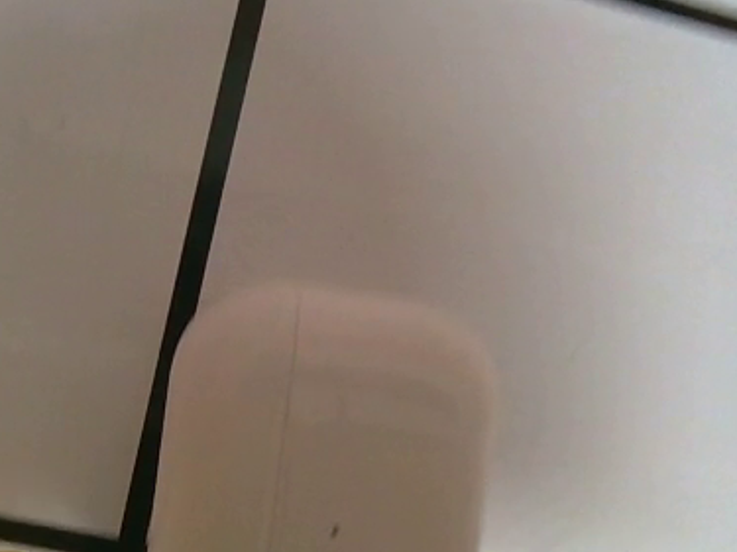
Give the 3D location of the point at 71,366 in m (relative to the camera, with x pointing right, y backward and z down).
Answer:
(-0.043, -0.110, 0.013)

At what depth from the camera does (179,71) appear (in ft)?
0.374

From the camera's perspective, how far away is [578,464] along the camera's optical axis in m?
0.124

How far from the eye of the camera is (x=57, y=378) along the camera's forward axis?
0.358ft

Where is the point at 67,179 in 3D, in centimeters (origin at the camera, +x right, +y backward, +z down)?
(-4.4, -11.0, -1.4)

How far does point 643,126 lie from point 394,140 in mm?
40

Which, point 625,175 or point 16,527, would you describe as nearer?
point 16,527

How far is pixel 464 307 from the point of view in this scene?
121 mm

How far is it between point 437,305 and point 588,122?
0.123ft

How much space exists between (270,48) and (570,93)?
0.047m

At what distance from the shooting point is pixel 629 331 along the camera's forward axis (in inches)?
4.98

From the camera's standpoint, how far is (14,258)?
10.9cm

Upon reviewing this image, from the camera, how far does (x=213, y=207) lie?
11.4 cm

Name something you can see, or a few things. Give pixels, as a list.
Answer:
- closed case (321, 501)

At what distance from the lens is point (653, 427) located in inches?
4.99
